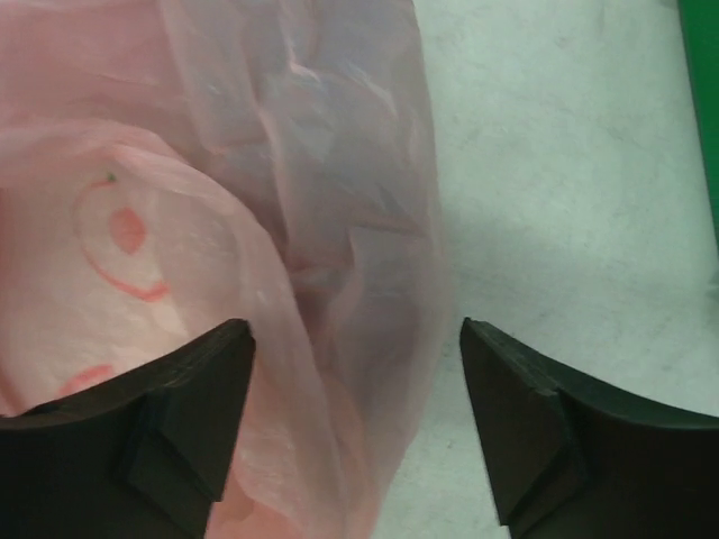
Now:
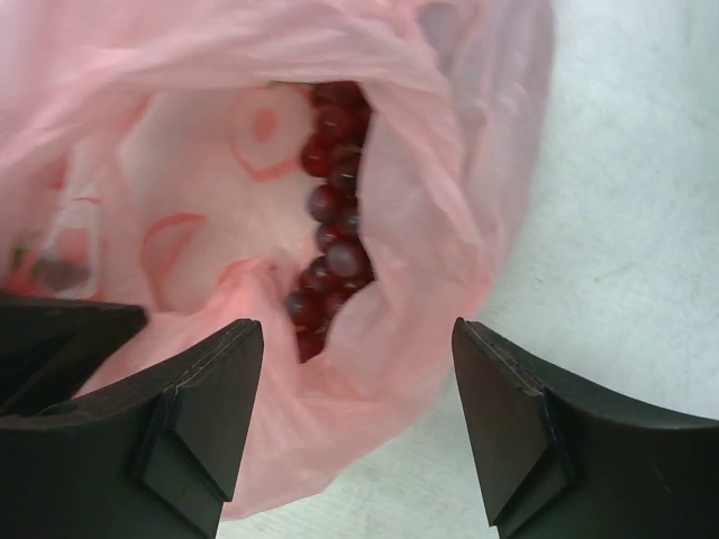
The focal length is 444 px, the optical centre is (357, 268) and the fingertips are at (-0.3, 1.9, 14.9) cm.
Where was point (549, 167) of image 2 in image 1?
[448, 210]
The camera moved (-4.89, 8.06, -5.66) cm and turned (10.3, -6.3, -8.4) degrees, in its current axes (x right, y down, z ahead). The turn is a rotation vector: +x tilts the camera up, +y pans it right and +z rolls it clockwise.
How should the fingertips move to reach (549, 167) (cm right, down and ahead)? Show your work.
Same point in image 1: (448, 210)
Lens distortion: small
With the camera's turn undone = (448, 210) rotated by (-10.3, 6.3, 8.4) degrees = (502, 307)
Disparity in y = 307 - 167 = 140 px
Pixels from centre = 307 - 268 = 39 px
Depth = (focal length * move down - pixels from centre * move ahead) / disparity = (444 * 8.06 - 39 * (-5.66)) / 140 = (3578.64 - (-220.74)) / 140 = 3799.38 / 140 = 27.1 cm
Right of the camera ≈ 11.9 cm
Down from the camera ≈ -6.2 cm
Offset = (right, down, depth) - fingertips = (11.9, -6.2, 27.1) - (-0.3, 1.9, 14.9) = (12.2, -8.1, 12.2) cm
Between the fingers? no
